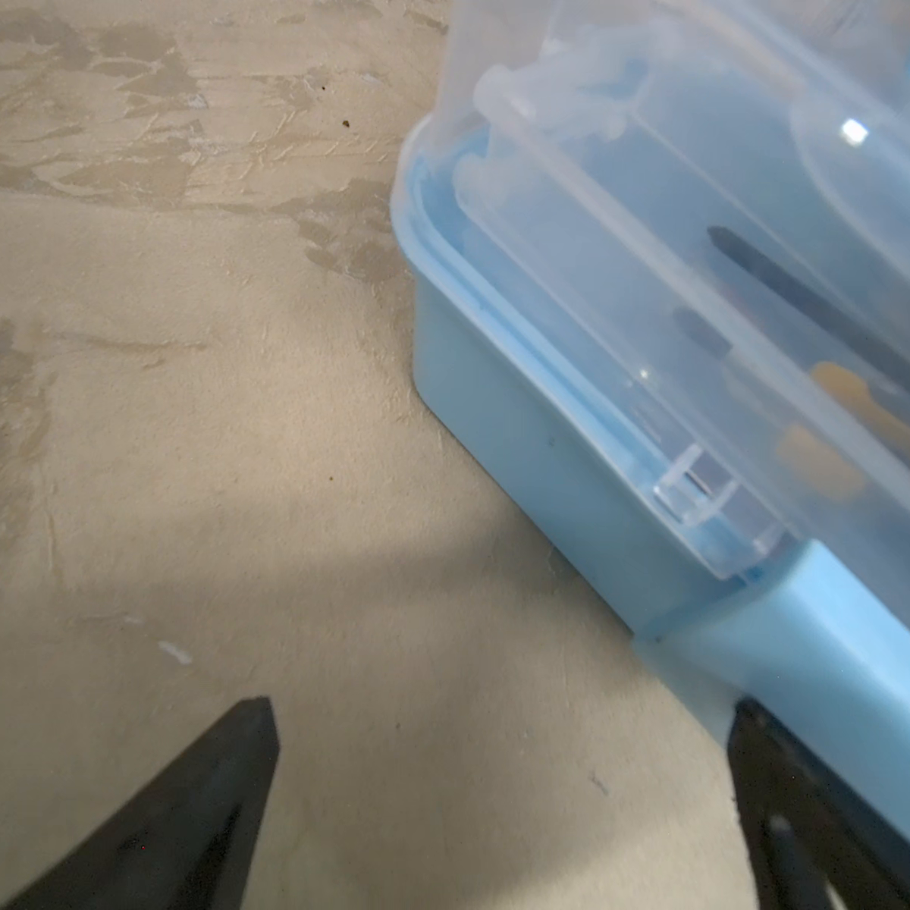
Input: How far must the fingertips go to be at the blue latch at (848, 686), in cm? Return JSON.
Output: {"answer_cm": 5.9}
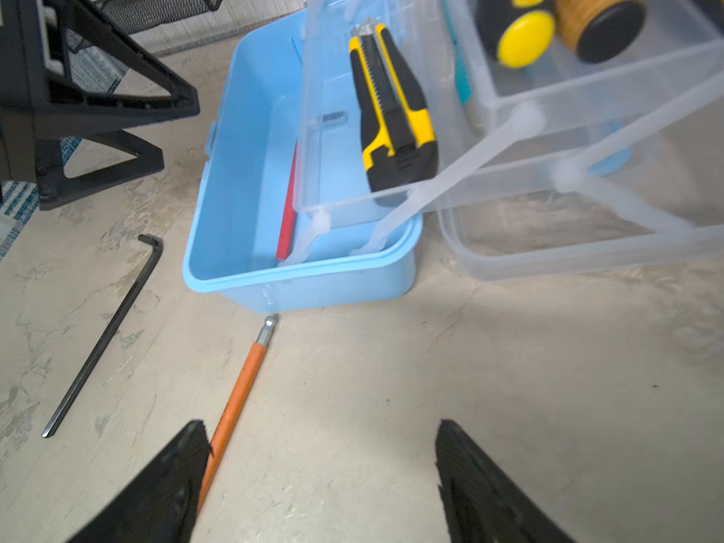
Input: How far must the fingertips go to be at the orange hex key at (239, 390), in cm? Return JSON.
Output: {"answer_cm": 15.1}
